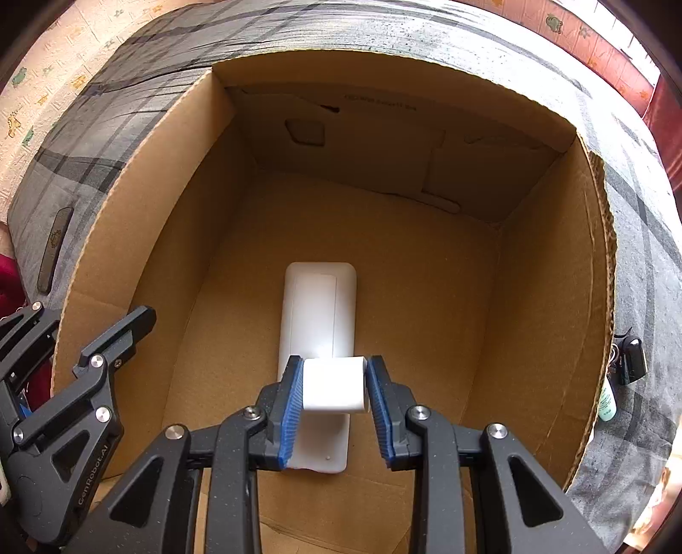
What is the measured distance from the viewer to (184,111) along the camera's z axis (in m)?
0.101

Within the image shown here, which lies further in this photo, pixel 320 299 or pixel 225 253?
pixel 225 253

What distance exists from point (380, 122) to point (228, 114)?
0.097 m

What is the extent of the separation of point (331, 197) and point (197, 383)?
6.81 inches

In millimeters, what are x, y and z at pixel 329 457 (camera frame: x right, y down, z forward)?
(-4, 96, 136)

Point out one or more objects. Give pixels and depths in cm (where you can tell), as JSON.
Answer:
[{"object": "white plug adapter", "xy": [326, 383], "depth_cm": 11.0}, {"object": "teal bottle", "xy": [607, 400]}, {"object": "white remote", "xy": [319, 307], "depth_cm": 15.2}, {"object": "open cardboard box", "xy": [553, 273], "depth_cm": 9.2}]

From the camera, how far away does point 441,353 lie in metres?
0.158

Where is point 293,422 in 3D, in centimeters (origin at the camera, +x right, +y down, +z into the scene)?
(-1.5, 4.4, 8.2)

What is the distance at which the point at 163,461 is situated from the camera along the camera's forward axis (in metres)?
0.051

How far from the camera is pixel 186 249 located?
154 millimetres

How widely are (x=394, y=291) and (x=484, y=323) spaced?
0.068 m

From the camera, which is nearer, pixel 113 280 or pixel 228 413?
pixel 113 280

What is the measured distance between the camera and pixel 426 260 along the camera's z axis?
0.566 ft

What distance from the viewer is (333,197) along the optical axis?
0.619 ft

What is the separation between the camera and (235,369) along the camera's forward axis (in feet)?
0.550

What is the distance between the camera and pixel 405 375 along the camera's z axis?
0.158m

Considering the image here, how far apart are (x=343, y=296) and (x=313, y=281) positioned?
0.020 meters

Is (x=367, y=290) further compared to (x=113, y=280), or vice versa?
(x=367, y=290)
